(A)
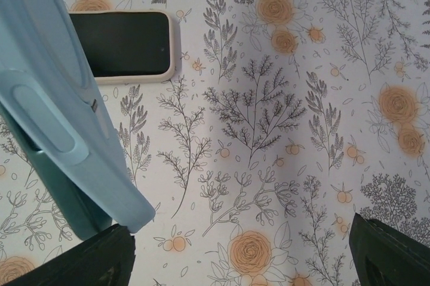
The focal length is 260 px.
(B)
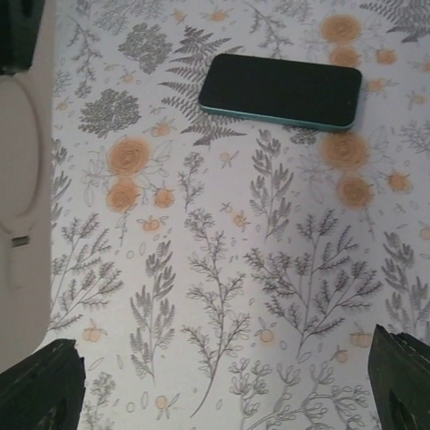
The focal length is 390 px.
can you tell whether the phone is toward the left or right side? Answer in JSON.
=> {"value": "right"}
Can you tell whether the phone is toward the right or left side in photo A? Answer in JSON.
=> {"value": "left"}
